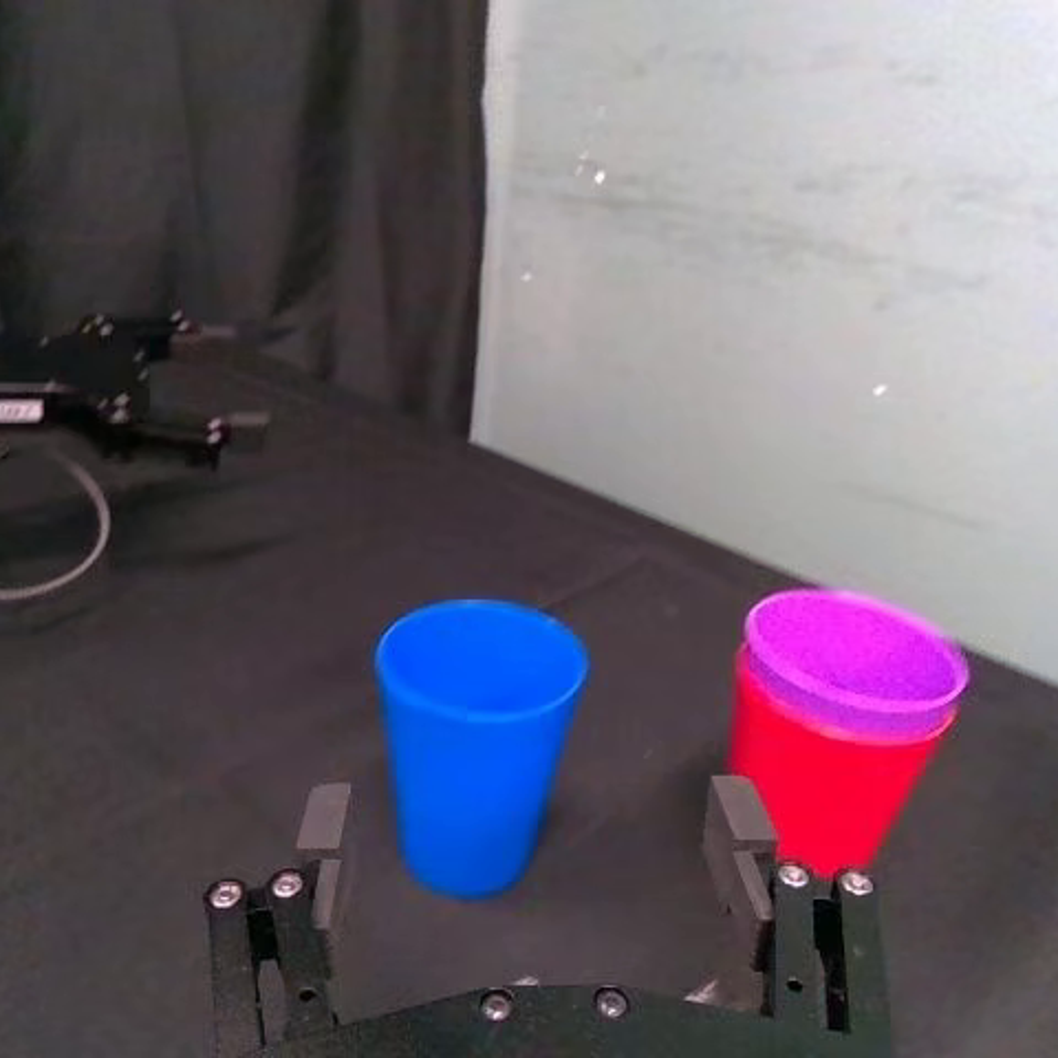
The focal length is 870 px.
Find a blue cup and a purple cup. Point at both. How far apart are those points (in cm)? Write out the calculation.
Blue cup: at (481, 739), depth ~ 24.4 cm
Purple cup: at (854, 660), depth ~ 29.7 cm
Difference across the image ~ 12.9 cm
Depth difference = 29.7 - 24.4 = 5.3 cm
Straight-line distance = sqrt(difference across the image**2 + depth difference**2) = sqrt(12.9**2 + 5.3**2) = 13.9 cm
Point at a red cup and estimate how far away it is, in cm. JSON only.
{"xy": [827, 785], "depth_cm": 25.5}
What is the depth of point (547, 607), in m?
0.458
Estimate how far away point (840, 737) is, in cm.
24.5
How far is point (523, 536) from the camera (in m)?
0.530
